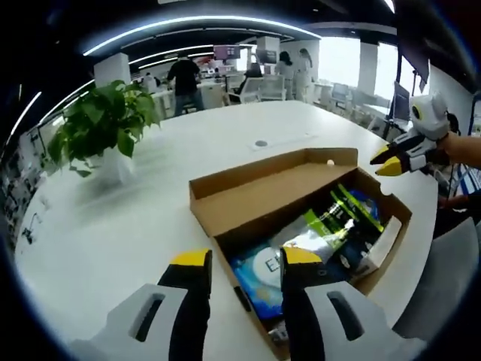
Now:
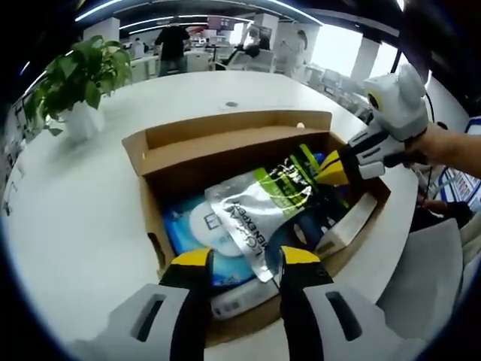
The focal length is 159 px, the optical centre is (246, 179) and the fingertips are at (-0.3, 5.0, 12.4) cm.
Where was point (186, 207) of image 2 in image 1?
[249, 254]
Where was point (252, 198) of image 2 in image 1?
[306, 239]
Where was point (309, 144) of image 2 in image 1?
[343, 183]
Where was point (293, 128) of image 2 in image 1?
[324, 166]
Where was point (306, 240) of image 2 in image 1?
[349, 265]
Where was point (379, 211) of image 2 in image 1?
[404, 231]
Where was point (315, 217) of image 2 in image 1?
[356, 245]
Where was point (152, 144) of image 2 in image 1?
[198, 193]
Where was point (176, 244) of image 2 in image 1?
[245, 287]
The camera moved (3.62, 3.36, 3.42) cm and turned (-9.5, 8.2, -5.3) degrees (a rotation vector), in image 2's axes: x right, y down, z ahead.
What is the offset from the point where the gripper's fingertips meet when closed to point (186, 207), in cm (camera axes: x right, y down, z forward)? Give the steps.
Same point in image 1: (249, 254)
Lens distortion: too large to triangulate
Depth by eye ~ 17.4 cm
Right of the camera ~ -6.9 cm
Down from the camera ~ 3.3 cm
Offset = (right, down, depth) - fingertips = (-6.9, 3.3, 17.4) - (-0.3, 5.0, 12.4) = (-6.6, -1.7, 5.0) cm
Between the fingers? no
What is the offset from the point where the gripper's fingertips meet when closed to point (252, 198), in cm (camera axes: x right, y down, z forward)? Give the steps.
Same point in image 1: (306, 239)
Lens distortion: too large to triangulate
Depth by eye ~ 18.6 cm
Right of the camera = (x - centre x) * depth / focal length = (252 - 246) * 18.6 / 159 = 0.7 cm
Down from the camera = (y - centre y) * depth / focal length = (198 - 179) * 18.6 / 159 = 2.2 cm
Offset = (right, down, depth) - fingertips = (0.7, 2.2, 18.6) - (-0.3, 5.0, 12.4) = (1.0, -2.8, 6.2) cm
Between the fingers? no
